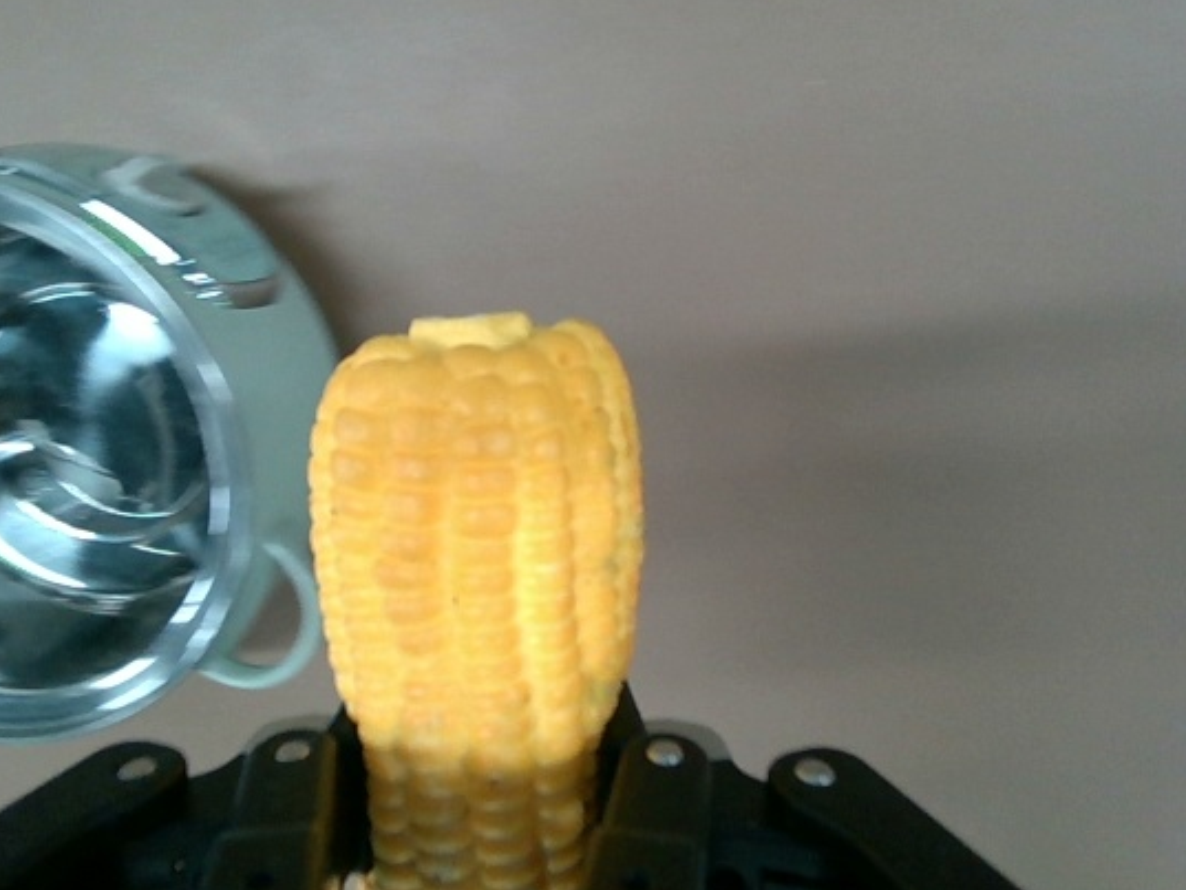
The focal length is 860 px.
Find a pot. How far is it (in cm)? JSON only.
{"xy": [40, 451], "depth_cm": 41.9}
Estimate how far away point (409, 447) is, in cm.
10.9
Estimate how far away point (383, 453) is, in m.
0.109
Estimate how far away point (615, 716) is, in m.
0.126
